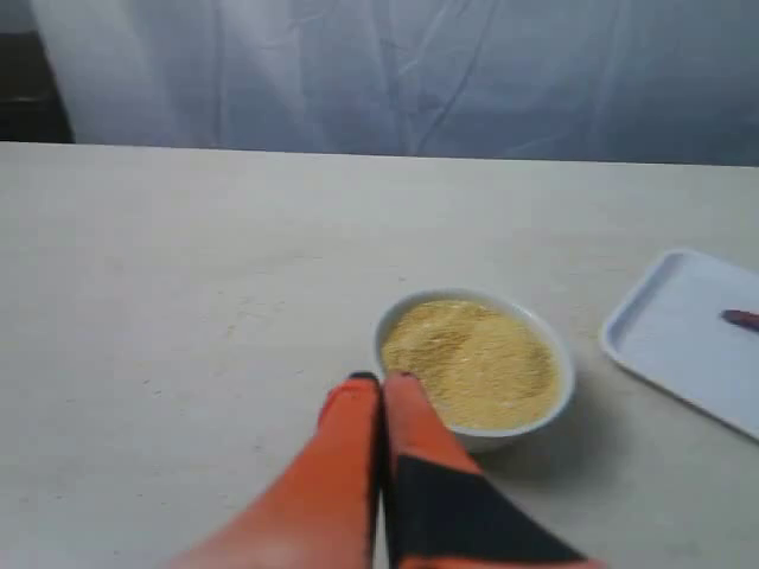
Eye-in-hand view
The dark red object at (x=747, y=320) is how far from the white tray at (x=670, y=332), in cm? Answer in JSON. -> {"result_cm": 6.5}
